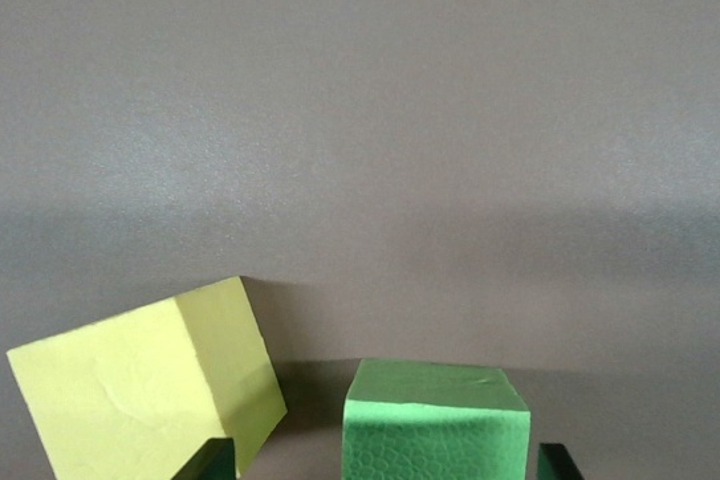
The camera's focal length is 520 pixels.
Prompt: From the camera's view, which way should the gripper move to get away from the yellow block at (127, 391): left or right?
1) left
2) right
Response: 2) right

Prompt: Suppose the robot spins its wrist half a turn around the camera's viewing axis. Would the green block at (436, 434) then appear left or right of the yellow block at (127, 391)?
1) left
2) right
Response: 1) left

